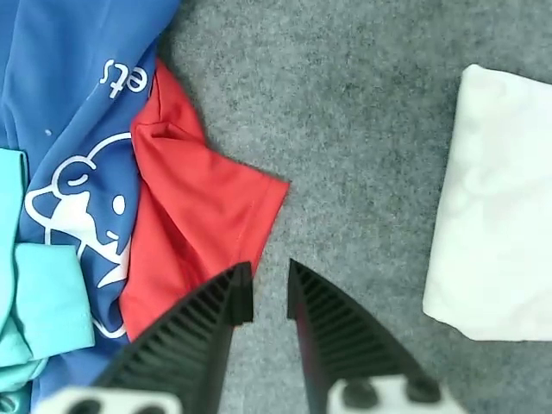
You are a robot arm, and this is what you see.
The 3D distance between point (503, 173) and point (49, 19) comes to 10.9 in.
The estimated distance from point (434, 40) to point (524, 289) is 6.4 in.
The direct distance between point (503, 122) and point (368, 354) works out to 8.0 in.
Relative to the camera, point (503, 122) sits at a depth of 9.2 in.
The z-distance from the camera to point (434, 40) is 9.2 in.
